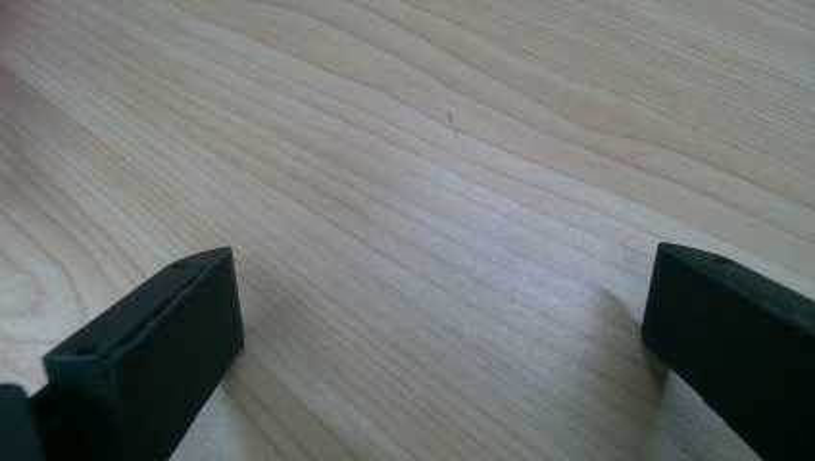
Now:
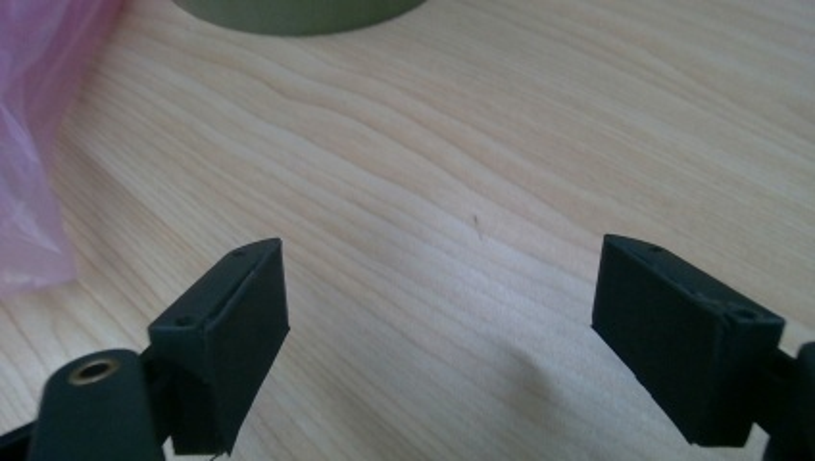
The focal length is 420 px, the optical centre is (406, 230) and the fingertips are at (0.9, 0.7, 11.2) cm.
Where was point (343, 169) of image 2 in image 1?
[298, 70]
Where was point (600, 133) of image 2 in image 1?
[595, 22]
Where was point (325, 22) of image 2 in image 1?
out of view
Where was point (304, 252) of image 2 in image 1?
[252, 159]
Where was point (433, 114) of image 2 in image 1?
[402, 8]
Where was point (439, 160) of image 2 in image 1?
[408, 56]
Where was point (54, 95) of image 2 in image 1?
out of view
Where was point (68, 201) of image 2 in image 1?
out of view
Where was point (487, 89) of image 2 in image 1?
out of view
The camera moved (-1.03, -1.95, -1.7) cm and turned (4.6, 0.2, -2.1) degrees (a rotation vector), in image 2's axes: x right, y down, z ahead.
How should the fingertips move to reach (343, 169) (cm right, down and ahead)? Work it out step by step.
In image 1: (298, 70)
Lens distortion: small
Without the rotation = (298, 70) rotated by (-4.6, -0.2, 2.1) degrees = (305, 104)
Disparity in y = 104 - 169 = -65 px
Pixels from centre = 104 - 230 = -126 px
Depth = (focal length · move down - pixels from centre · move ahead) / disparity = (420 · (-1.95) - (-126) · (-1.7)) / (-65) = (-819 - 214.2) / (-65) = -1033.2 / (-65) = 15.9 cm
Right of the camera = (x - centre x) · depth / focal length = (343 - 406) · 15.9 / 420 = -2.4 cm
Down from the camera = (y - centre y) · depth / focal length = (169 - 230) · 15.9 / 420 = -2.3 cm
From the fingertips = (right, down, depth) - fingertips = (-2.4, -2.3, 15.9) - (0.9, 0.7, 11.2) = (-3.3, -3.0, 4.7) cm
Between the fingers? no
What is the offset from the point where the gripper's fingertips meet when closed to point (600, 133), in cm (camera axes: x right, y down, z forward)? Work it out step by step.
In image 1: (595, 22)
Lens distortion: small
Without the rotation = (595, 22) rotated by (-4.6, -0.2, 2.1) degrees = (593, 69)
Disparity in y = 69 - 133 = -64 px
Pixels from centre = 69 - 230 = -161 px
Depth = (focal length · move down - pixels from centre · move ahead) / disparity = (420 · (-1.95) - (-161) · (-1.7)) / (-64) = (-819 - 273.7) / (-64) = -1092.7 / (-64) = 17.1 cm
Right of the camera = (x - centre x) · depth / focal length = (600 - 406) · 17.1 / 420 = 7.9 cm
Down from the camera = (y - centre y) · depth / focal length = (133 - 230) · 17.1 / 420 = -3.9 cm
From the fingertips = (right, down, depth) - fingertips = (7.9, -3.9, 17.1) - (0.9, 0.7, 11.2) = (7.0, -4.6, 5.9) cm
Between the fingers? no
